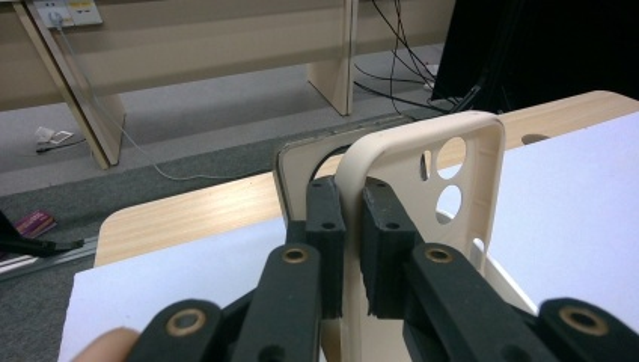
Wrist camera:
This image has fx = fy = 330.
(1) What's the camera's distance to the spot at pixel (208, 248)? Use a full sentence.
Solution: In this image, the depth of the spot at pixel (208, 248) is roughly 289 mm.
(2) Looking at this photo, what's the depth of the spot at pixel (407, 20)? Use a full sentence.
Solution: The depth of the spot at pixel (407, 20) is 1596 mm.
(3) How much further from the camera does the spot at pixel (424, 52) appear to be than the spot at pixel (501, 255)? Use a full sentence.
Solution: The camera's distance to the spot at pixel (424, 52) is greater than its distance to the spot at pixel (501, 255) by 1605 mm.
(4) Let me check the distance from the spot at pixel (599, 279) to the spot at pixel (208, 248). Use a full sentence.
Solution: The distance from the spot at pixel (599, 279) to the spot at pixel (208, 248) is 322 mm.
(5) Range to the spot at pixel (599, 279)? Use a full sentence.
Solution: Seen from the camera, the spot at pixel (599, 279) lies at a depth of 258 mm.
